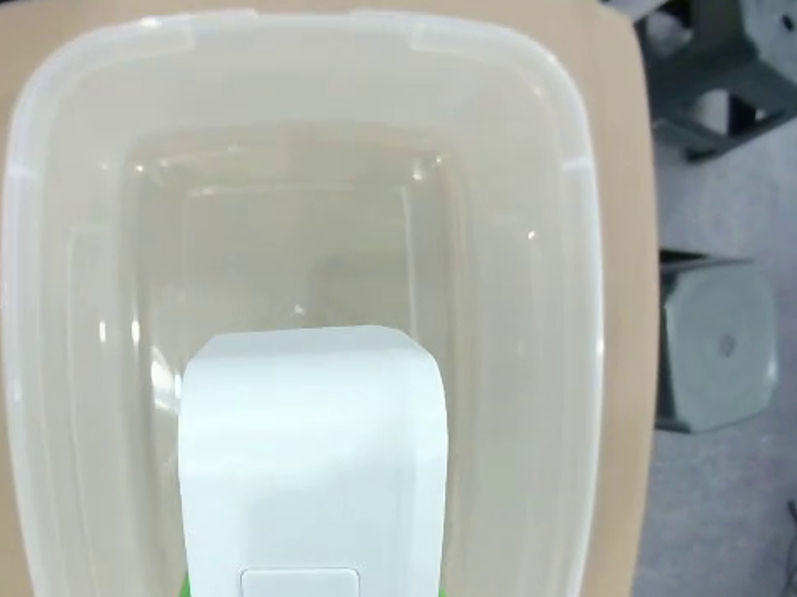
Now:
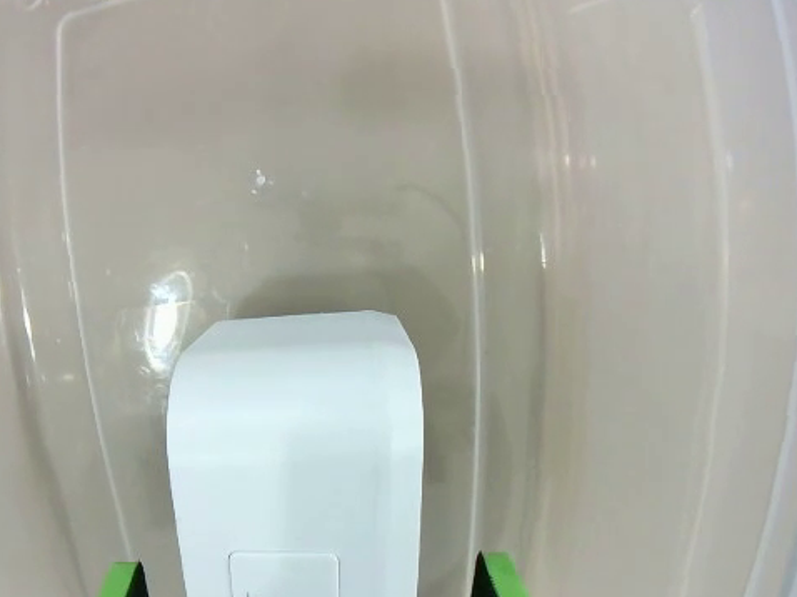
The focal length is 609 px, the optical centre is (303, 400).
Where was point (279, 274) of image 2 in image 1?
hidden
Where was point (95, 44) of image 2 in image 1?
[205, 215]
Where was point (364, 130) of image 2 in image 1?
[357, 285]
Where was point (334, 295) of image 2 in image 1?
hidden
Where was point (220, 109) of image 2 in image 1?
[278, 266]
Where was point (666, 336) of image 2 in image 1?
[526, 403]
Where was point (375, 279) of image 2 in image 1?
hidden
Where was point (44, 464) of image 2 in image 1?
[146, 469]
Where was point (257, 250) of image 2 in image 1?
hidden
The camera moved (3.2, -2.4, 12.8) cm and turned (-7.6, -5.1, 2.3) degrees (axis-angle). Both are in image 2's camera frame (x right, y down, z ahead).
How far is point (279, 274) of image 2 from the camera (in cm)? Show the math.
Match in image 1: hidden, so can't triangulate
Depth by eye ≈ 16.6 cm
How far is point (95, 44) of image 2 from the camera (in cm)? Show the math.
Match in image 1: (205, 215)
Lens distortion: too large to triangulate
Depth by eye ≈ 14.7 cm
